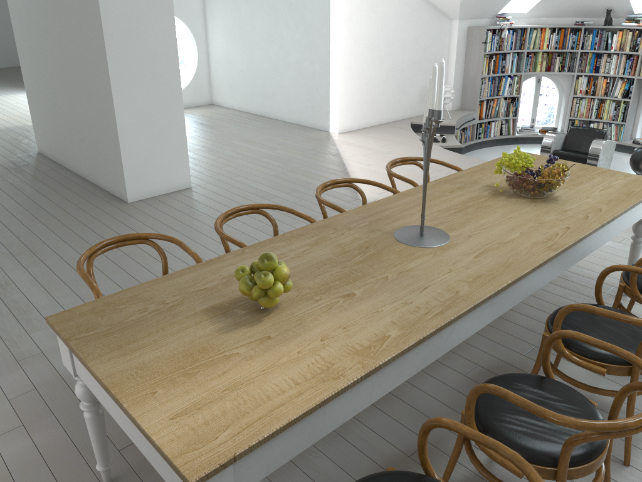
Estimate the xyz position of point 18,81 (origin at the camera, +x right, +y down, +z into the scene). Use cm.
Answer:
(-716, -337, 1315)

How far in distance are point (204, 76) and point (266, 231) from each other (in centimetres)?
622

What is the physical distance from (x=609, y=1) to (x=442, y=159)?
4.82 metres

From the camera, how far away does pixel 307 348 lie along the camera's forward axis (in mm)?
1824

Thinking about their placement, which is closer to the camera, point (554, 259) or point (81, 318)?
point (81, 318)

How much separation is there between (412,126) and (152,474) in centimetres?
733

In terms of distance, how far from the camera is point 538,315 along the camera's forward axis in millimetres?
3497

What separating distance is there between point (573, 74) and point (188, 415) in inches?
391

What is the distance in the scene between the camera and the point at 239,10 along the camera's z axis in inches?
355

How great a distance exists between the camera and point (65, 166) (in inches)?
259

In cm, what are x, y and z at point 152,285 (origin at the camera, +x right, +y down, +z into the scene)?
(-67, 25, 223)

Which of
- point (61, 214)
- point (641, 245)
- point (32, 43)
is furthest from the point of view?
point (32, 43)

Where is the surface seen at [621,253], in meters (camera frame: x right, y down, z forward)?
(2.33, 0.23, 4.31)

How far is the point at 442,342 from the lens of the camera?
207cm

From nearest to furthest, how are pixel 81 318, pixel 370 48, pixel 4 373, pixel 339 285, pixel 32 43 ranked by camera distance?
pixel 81 318
pixel 339 285
pixel 4 373
pixel 32 43
pixel 370 48

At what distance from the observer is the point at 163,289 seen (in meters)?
2.20

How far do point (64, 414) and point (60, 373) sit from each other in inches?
14.1

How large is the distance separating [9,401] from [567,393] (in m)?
2.60

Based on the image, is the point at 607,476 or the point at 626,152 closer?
the point at 607,476

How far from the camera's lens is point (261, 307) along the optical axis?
2.05 meters

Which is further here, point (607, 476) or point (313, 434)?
point (607, 476)

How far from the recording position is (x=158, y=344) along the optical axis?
6.07 ft

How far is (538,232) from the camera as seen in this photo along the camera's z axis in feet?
8.86
